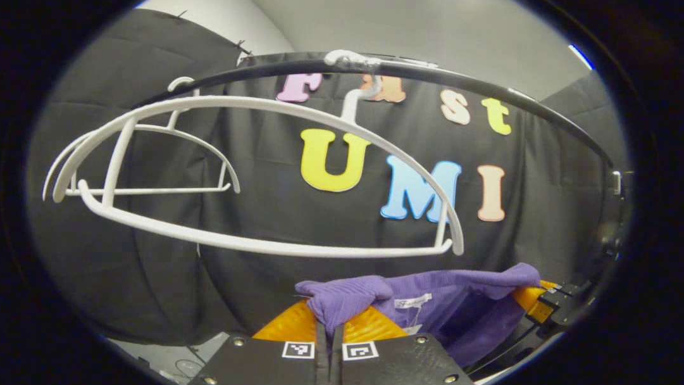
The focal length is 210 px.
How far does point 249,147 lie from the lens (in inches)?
35.61

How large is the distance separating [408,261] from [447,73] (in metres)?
0.849

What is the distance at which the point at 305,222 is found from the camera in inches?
34.30

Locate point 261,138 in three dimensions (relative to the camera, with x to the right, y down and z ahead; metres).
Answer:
(-0.400, -0.308, 0.915)

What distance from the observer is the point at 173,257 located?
2.184 ft

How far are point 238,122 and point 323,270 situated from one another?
0.933 m

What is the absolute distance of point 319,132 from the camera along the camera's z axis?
3.026 ft

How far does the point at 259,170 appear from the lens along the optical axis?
0.896 meters

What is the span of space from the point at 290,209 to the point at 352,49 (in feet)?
9.851

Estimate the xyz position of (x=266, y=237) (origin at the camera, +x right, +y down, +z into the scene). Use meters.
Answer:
(-0.345, 0.235, 0.858)

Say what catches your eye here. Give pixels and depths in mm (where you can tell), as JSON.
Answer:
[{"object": "purple sweater", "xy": [457, 306]}, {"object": "black rail", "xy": [457, 78], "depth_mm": 137}]

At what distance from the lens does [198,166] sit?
2.731ft

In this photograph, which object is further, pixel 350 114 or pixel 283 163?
pixel 283 163

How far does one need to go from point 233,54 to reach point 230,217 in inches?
48.29

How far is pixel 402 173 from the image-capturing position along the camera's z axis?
864mm

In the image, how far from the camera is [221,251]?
838 millimetres

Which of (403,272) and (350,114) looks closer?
(350,114)
